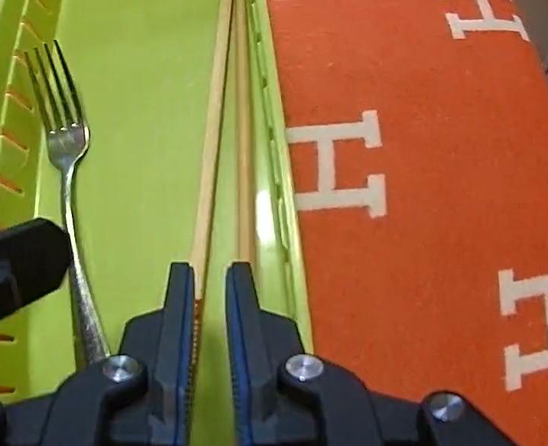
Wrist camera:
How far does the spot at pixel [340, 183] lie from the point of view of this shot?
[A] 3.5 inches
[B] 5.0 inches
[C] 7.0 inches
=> [C]
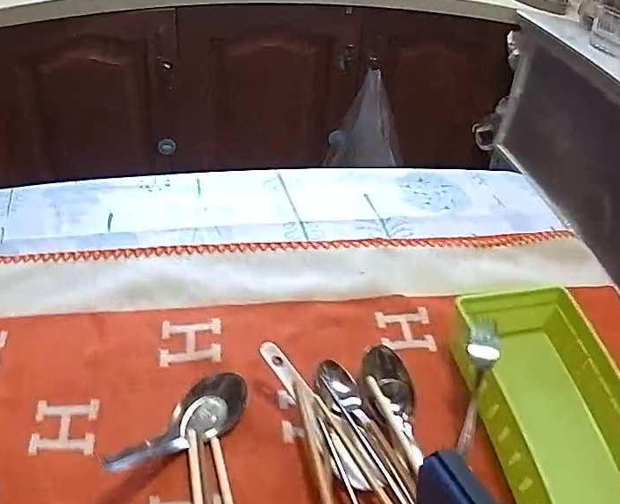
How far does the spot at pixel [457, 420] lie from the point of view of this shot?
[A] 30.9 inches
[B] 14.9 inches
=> [B]
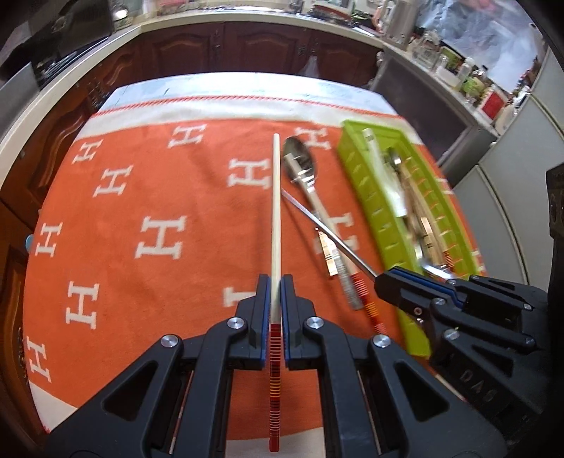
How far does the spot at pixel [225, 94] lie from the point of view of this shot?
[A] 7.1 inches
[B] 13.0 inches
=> [B]
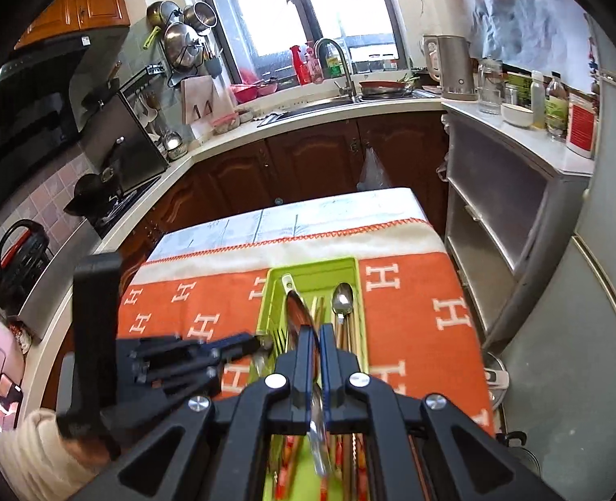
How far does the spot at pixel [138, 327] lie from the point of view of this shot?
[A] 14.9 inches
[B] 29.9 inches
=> [A]
